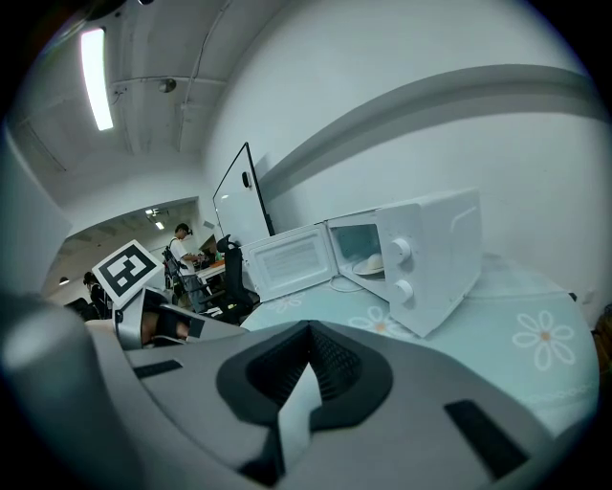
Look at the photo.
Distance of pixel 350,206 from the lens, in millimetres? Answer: 868 millimetres
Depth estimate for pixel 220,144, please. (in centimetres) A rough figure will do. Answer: 153 centimetres
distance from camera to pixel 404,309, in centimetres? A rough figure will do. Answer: 24 centimetres
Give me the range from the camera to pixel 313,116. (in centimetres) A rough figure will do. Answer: 66 centimetres
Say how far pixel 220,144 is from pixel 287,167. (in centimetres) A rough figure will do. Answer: 133 centimetres
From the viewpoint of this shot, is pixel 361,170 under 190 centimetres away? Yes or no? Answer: Yes
